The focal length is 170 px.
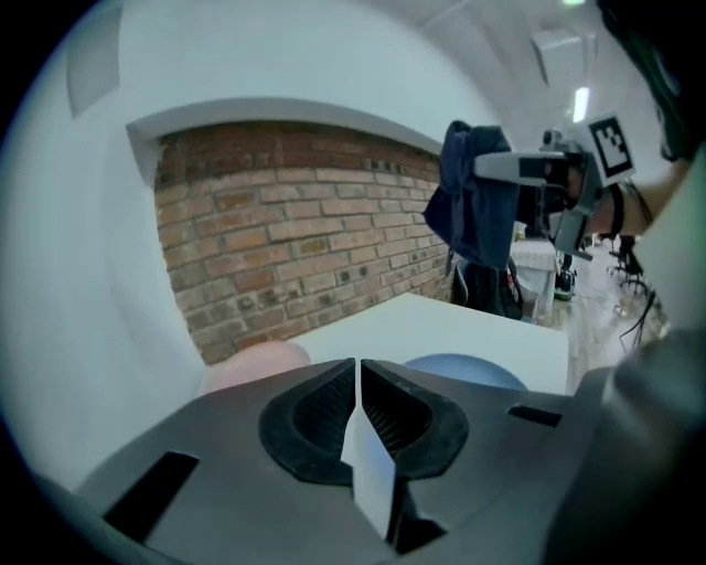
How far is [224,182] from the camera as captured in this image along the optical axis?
339 mm

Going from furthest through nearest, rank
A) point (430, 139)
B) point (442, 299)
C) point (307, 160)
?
point (442, 299), point (430, 139), point (307, 160)

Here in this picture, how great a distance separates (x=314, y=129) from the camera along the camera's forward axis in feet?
1.434

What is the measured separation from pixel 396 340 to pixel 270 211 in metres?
0.493

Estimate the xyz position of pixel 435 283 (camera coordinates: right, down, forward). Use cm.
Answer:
(43.2, 0.9, 85.0)

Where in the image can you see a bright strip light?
(581,106)

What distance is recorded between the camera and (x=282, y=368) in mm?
362

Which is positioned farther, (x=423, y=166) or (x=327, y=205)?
(x=423, y=166)

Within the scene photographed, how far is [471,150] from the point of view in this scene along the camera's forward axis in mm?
124

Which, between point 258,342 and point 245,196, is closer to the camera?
point 245,196

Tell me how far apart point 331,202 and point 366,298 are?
0.360m

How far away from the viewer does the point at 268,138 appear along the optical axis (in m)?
0.373

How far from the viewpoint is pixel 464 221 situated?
17.3 centimetres

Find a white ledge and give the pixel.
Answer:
(288, 108)

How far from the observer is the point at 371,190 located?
580mm

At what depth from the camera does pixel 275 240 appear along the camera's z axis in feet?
1.423

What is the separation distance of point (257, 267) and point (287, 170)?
299 mm

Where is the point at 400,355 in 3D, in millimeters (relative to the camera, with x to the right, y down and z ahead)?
(106, 173, 361)

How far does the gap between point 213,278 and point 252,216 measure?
0.194 metres
